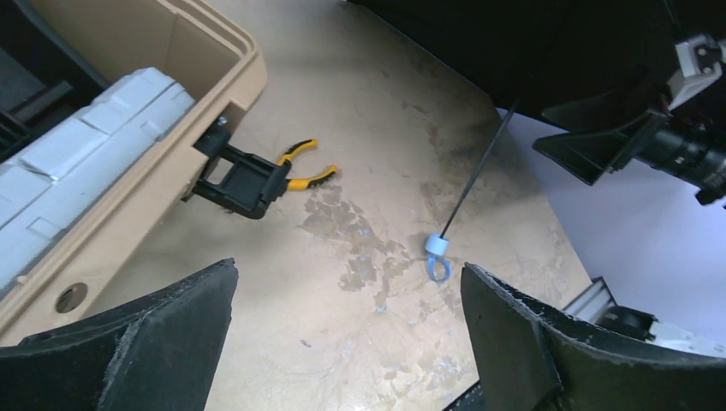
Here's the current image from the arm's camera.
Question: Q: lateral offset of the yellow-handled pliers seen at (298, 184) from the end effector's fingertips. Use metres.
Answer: Left by 0.078 m

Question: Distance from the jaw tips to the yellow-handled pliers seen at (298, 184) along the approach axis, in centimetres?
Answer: 24.6 cm

